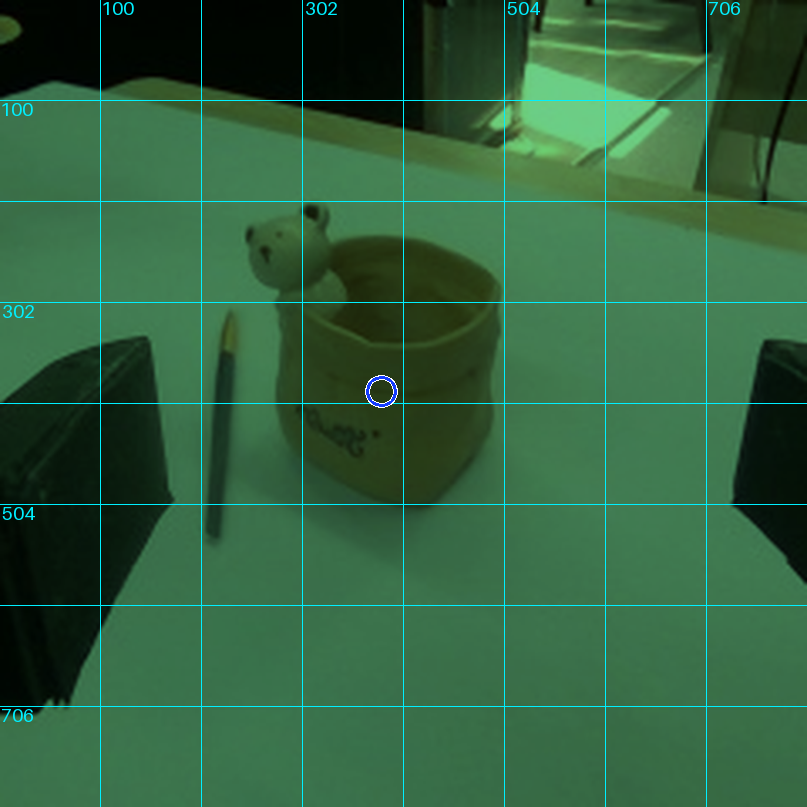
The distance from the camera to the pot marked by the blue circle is 24cm.
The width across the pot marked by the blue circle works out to 8cm.
